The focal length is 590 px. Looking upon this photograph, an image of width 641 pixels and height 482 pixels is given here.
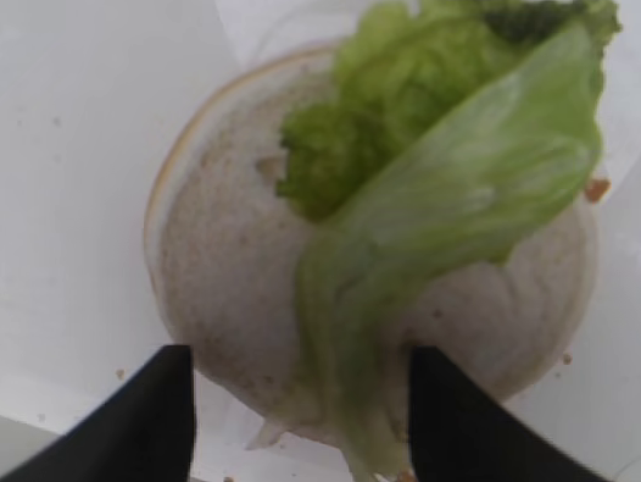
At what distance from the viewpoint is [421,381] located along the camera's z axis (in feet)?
0.361

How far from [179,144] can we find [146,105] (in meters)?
0.018

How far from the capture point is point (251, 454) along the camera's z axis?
0.167m

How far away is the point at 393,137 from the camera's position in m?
0.101

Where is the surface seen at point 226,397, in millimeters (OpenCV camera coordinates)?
(-25, 42, 159)

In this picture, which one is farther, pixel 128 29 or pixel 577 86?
pixel 128 29

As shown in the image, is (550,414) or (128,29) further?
(550,414)

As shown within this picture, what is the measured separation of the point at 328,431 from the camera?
13.9 centimetres

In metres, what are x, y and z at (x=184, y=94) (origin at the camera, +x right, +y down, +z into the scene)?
(-0.029, -0.031, 0.126)

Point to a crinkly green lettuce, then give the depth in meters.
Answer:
[446,175], 0.097 meters

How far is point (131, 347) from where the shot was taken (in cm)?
15.7

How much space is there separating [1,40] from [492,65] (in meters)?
0.102

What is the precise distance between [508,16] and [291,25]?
42 mm

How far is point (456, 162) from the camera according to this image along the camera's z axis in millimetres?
96

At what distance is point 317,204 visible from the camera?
112 millimetres

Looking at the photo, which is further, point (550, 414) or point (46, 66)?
point (550, 414)

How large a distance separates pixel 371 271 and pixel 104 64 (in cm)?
7.2

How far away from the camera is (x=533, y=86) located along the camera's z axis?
93 millimetres
